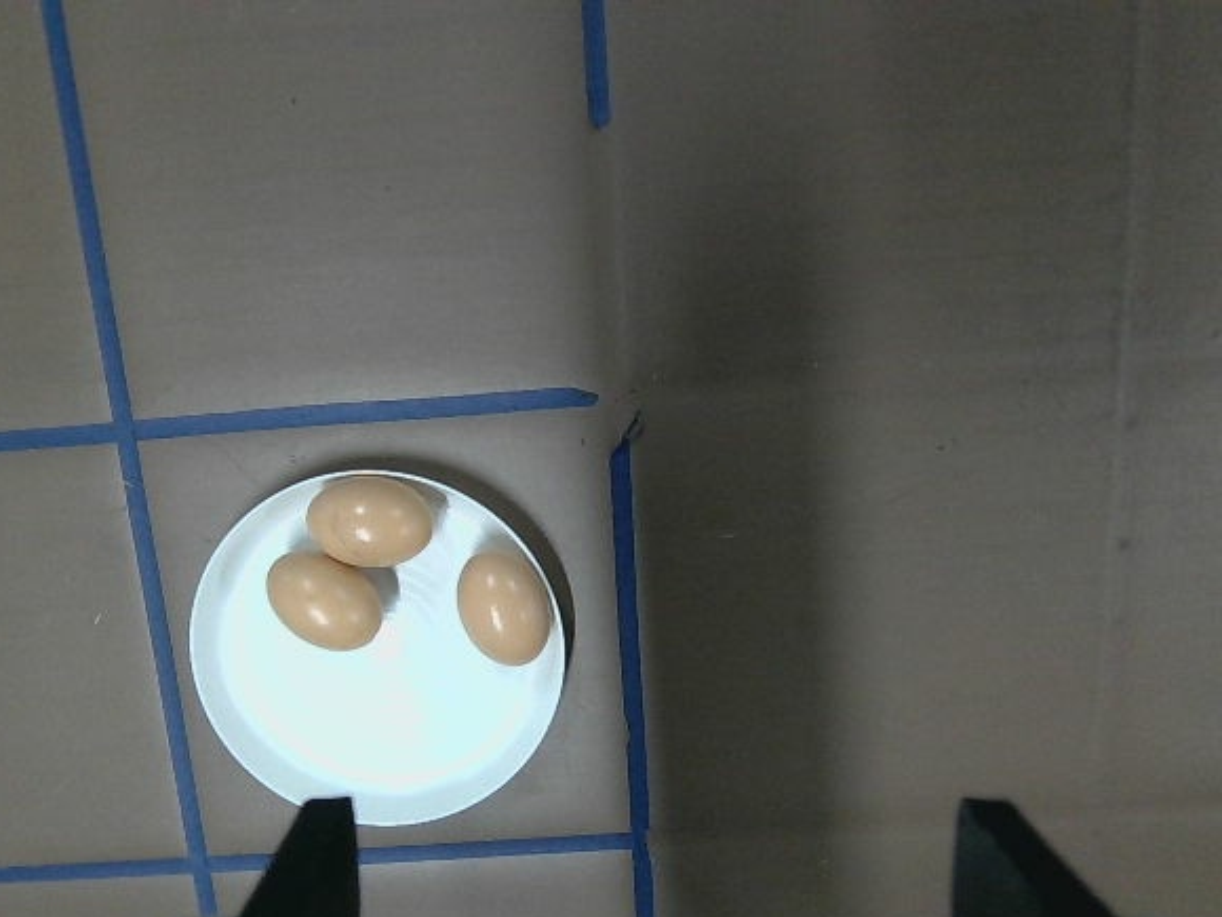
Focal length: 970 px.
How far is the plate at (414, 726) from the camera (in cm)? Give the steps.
True span ≈ 18.5 cm
Edge pixels: (199, 589), (557, 701)
Span in pixels = √((557 - 199)² + (701 - 589)²) = 375 px
Depth = focal length × true span / span in pixels = 970 × 18.5 / 375 = 47.9 cm
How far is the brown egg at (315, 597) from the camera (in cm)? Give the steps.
True span ≈ 5.7 cm
Edge pixels: (268, 574), (377, 629)
Span in pixels = √((377 - 268)² + (629 - 574)²) = 122 px
Depth = focal length × true span / span in pixels = 970 × 5.7 / 122 = 45.3 cm
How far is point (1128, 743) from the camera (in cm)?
49.4
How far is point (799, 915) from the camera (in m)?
0.522
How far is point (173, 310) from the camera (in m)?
0.459
